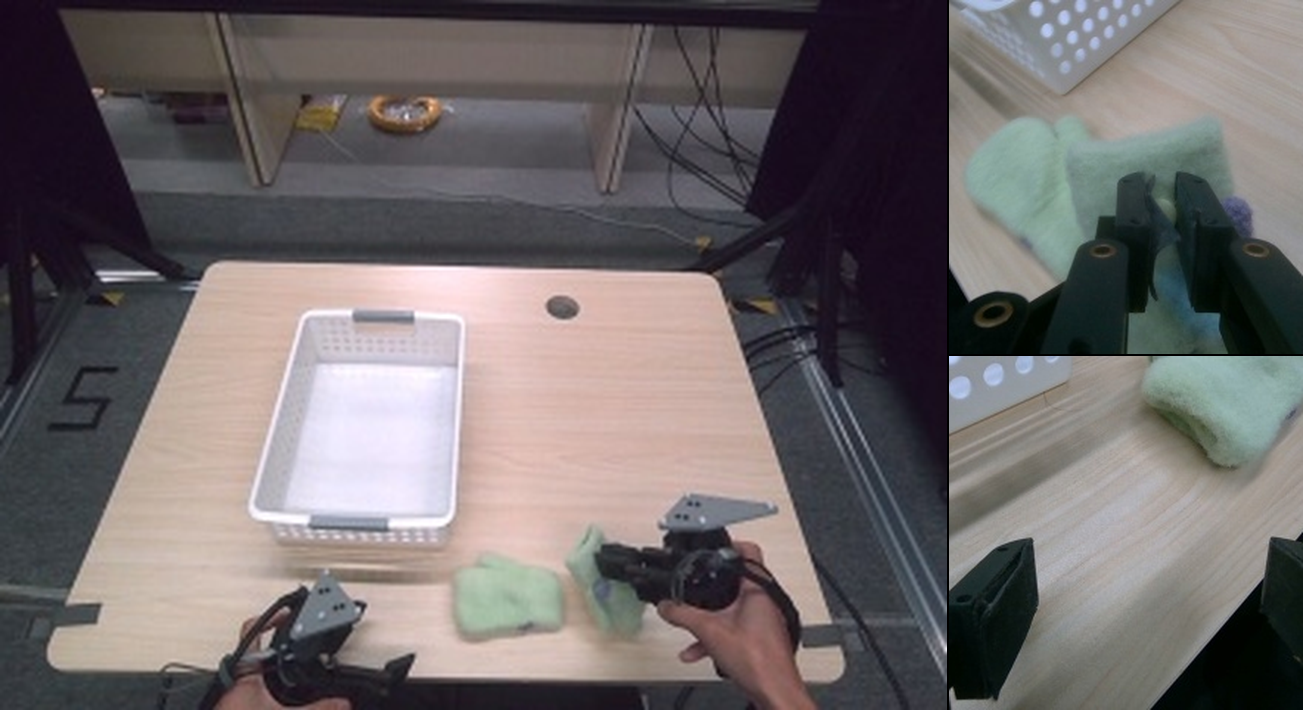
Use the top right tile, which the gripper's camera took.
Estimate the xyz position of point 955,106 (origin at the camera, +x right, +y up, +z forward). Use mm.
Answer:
(-151, 62, 286)

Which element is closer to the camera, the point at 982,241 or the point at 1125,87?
the point at 982,241

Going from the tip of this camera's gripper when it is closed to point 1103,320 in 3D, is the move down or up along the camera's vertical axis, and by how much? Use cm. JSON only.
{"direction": "down", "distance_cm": 1.6}

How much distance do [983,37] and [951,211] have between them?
8.07 inches

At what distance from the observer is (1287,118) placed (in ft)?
0.630

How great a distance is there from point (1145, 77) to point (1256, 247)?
0.194 metres

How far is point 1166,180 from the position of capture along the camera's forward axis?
11.5 cm

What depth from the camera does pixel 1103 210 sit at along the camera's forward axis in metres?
0.117

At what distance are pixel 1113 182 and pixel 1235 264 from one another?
0.189 feet

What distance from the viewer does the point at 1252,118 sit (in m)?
0.199

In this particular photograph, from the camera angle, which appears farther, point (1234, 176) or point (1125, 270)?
point (1234, 176)

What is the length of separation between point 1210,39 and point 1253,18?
3.7 centimetres

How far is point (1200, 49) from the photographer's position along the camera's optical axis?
0.795 ft

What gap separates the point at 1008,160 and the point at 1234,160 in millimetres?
135

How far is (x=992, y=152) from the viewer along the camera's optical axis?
0.203 m

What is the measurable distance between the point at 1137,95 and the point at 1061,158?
3.05 inches

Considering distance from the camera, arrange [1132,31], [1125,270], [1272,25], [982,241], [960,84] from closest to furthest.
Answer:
[1125,270], [982,241], [1272,25], [1132,31], [960,84]

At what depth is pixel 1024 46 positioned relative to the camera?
216 mm

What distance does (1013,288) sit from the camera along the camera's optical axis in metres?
0.182

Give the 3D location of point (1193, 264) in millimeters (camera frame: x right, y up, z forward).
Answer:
(16, -21, 77)

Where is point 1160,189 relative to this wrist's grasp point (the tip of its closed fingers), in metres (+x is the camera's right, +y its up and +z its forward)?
(0.002, 0.002, 0.002)

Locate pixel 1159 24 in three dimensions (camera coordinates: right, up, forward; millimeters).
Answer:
(28, 129, 271)

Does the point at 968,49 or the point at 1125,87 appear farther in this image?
the point at 968,49

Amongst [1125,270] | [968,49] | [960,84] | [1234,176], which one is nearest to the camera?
[1125,270]

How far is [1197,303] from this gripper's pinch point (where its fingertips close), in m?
0.043

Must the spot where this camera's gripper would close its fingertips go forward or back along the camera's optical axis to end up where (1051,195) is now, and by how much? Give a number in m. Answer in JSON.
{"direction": "forward", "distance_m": 0.076}

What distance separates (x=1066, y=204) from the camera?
0.612 feet
